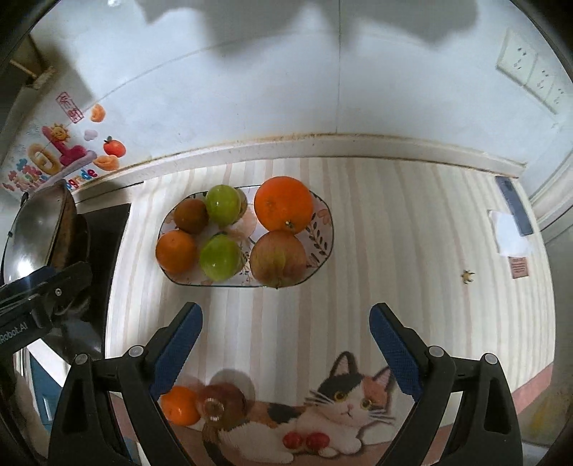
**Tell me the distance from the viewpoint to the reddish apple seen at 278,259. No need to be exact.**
About 24cm

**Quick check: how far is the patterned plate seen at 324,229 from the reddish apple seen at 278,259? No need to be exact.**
About 10cm

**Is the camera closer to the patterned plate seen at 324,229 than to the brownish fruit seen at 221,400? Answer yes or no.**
No

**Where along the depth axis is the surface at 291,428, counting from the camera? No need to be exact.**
About 22cm

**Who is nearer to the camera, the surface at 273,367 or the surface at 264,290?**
The surface at 273,367

